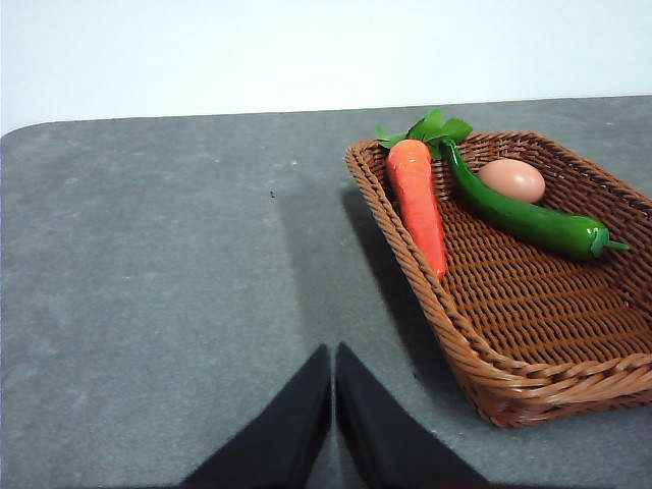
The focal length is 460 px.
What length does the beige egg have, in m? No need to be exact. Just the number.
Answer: 0.06
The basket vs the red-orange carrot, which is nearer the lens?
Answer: basket
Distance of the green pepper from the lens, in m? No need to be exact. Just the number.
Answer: 0.37
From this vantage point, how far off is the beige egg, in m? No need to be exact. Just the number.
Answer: 0.41
